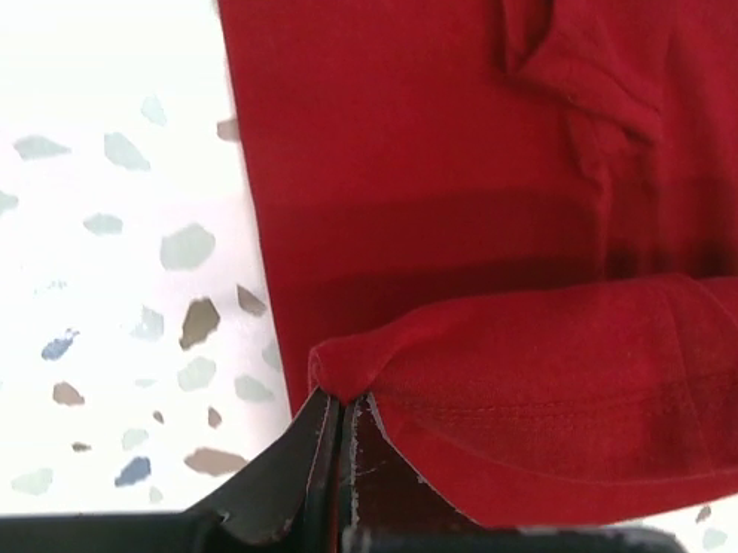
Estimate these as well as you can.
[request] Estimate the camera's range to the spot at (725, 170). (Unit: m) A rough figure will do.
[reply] Looks like 0.23 meters.
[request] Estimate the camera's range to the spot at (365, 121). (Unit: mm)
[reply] 192 millimeters.
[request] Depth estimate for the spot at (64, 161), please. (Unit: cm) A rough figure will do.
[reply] 18 centimeters or so.
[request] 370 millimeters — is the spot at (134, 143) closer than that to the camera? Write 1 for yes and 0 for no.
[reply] 1
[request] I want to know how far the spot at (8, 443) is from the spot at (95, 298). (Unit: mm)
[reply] roughly 64 millimeters
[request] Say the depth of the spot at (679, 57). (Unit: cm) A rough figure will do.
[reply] It's roughly 21 centimeters from the lens.
